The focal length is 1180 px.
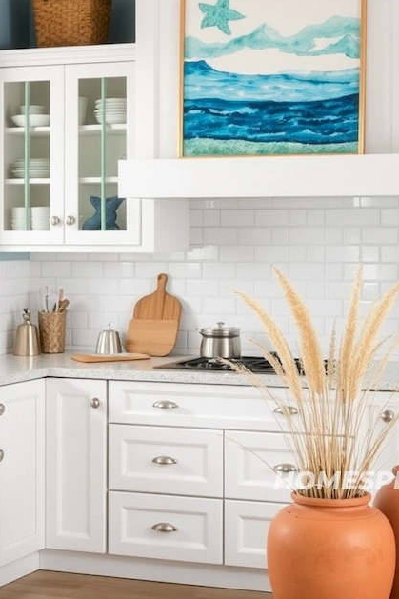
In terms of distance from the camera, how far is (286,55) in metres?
4.70

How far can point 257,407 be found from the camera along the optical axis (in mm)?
4555

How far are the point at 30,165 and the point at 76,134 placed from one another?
266mm

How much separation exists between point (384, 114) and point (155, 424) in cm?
153

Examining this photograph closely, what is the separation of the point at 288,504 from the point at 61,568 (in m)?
1.06

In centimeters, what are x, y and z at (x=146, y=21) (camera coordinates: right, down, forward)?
(-22, -117, 492)

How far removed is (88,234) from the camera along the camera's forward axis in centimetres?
516

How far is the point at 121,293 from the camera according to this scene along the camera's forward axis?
5465 mm

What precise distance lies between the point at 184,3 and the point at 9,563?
238cm

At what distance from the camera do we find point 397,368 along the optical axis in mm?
4756

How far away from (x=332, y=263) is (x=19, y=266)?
1508mm

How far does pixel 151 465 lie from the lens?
4.73 meters

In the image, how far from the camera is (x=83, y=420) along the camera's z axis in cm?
480

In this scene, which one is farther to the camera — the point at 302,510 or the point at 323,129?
the point at 323,129

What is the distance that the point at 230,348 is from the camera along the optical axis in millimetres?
5046

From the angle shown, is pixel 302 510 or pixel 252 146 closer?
pixel 302 510

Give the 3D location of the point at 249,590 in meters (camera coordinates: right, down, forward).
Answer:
(0.19, 1.14, 4.64)

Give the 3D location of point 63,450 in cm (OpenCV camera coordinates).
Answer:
(-56, 62, 483)

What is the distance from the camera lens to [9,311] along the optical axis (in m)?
5.50

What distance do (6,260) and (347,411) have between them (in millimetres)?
2277

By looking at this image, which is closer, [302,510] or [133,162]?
[302,510]
